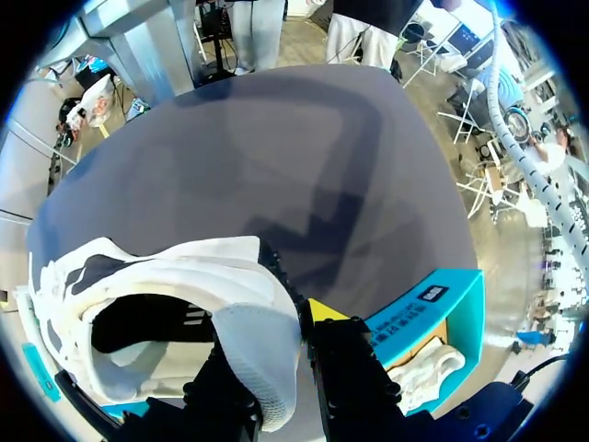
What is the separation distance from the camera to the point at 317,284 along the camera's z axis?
1.109 ft

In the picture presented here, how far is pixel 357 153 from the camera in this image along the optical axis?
389mm

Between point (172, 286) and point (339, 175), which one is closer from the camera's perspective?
point (172, 286)

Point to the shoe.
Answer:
(185, 295)

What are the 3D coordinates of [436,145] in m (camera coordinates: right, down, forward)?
(0.449, -0.249, 0.448)

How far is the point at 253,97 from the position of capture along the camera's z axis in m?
0.37

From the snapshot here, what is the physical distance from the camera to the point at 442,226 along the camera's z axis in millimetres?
405

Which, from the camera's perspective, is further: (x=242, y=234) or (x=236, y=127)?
(x=236, y=127)

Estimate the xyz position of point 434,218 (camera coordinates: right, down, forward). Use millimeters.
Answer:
(364, -18, 403)

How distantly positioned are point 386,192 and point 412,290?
226 millimetres

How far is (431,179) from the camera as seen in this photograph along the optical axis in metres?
0.42

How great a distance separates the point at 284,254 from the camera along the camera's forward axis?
33.7cm

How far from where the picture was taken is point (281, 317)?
0.08 m

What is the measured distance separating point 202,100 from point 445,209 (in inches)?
27.12

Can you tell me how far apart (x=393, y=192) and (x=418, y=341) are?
308mm

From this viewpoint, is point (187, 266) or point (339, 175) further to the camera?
point (339, 175)

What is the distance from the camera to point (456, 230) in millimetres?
415

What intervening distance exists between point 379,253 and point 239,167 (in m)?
0.32
